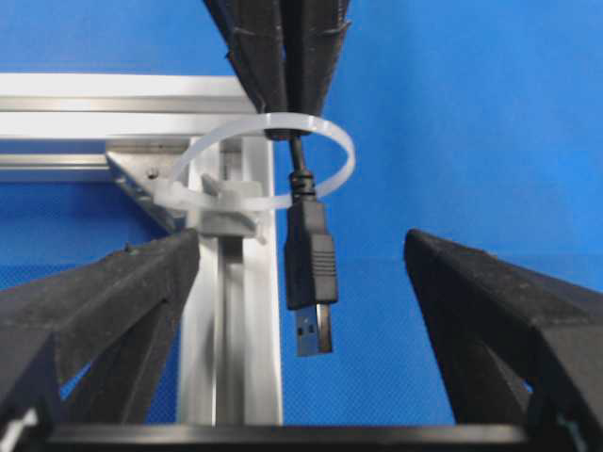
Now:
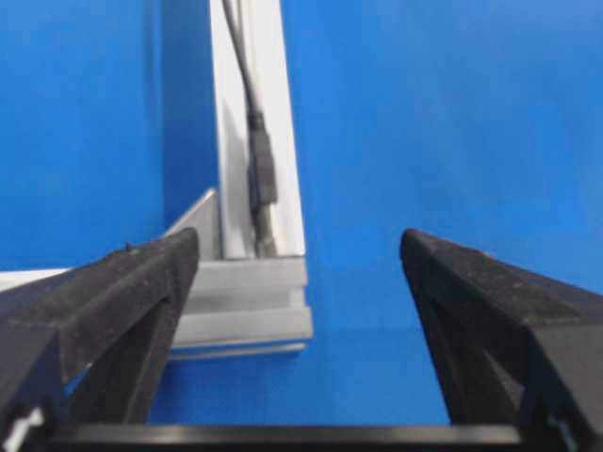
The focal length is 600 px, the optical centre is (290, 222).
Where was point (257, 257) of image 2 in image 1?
out of view
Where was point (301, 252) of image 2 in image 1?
out of view
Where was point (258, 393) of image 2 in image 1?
out of view
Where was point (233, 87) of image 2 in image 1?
out of view
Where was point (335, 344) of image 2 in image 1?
out of view
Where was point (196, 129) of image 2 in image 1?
out of view
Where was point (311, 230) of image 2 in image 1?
out of view
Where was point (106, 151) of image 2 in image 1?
out of view
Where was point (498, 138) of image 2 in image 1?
out of view
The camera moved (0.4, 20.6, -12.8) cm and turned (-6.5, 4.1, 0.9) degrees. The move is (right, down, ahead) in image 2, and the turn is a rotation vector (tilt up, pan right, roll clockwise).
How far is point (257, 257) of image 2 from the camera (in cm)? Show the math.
Same point in image 1: out of view, so can't triangulate
Estimated depth ≈ 22.5 cm
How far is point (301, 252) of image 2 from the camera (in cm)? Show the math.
Same point in image 1: out of view, so can't triangulate
Estimated depth ≈ 22.6 cm
